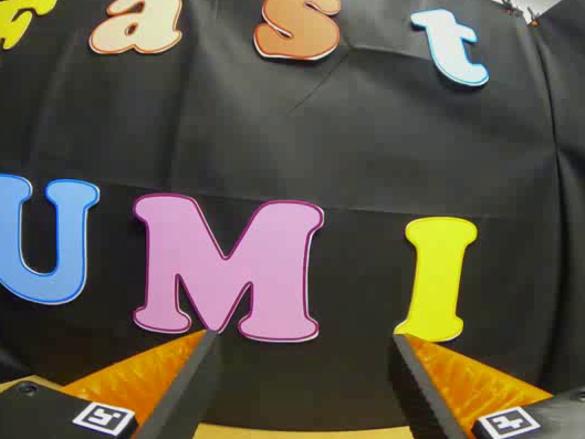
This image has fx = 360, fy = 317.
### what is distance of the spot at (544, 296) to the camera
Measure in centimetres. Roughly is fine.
69 cm

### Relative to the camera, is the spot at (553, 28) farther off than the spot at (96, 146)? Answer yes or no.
yes

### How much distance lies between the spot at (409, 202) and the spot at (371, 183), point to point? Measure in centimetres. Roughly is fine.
9 cm

